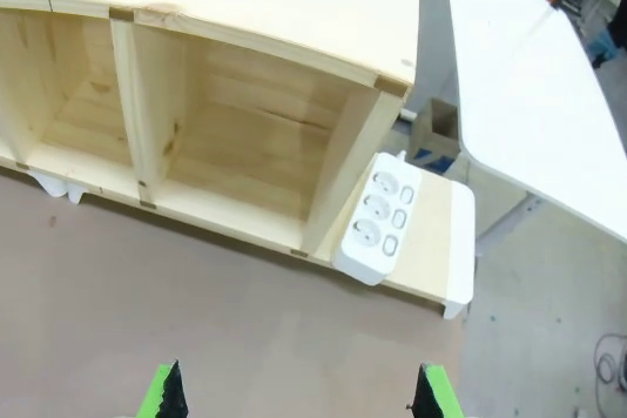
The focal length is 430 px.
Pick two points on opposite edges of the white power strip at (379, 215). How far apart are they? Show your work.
Physical size ≈ 6.9 cm
Opposite edges: (356, 205), (406, 227)
Size in pixels = sqrt((406 - 356)^2 + (227 - 205)^2) = 55 px
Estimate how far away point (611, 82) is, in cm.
301.0
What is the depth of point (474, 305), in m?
1.663
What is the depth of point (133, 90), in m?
0.323
